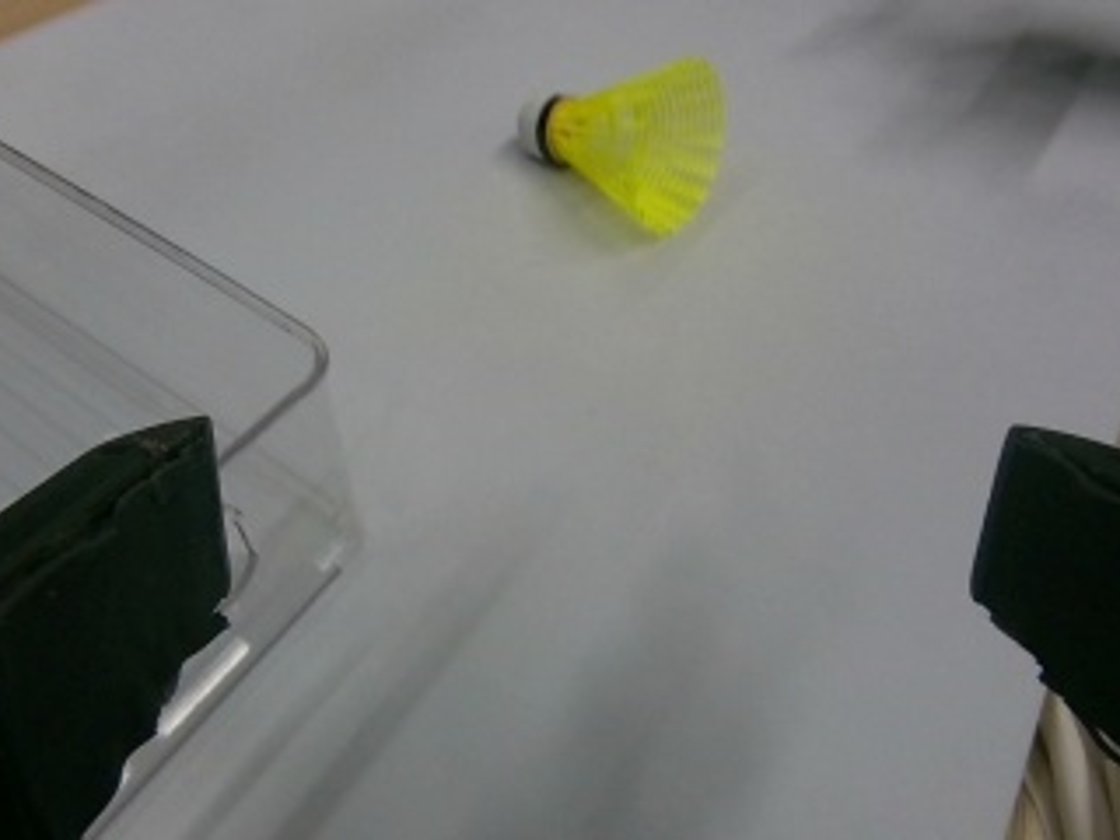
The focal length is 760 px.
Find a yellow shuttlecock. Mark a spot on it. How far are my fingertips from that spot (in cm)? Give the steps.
Where the fingertips would meet: at (597, 463), depth: about 11.2 cm
Yellow shuttlecock: at (635, 134), depth: about 28.3 cm
Ahead = object depth - fingertip depth = 28.3 - 11.2 = 17.1 cm
Right of the fingertips: about 3.1 cm
Down from the fingertips: about -11.3 cm
Straight-line distance = sqrt(ahead^2 + right^2 + down^2) = sqrt(17.1^2 + 3.1^2 + (-11.3)^2) = 20.7 cm
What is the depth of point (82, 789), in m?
0.06
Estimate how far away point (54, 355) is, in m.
0.25
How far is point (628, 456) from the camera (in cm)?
23.6
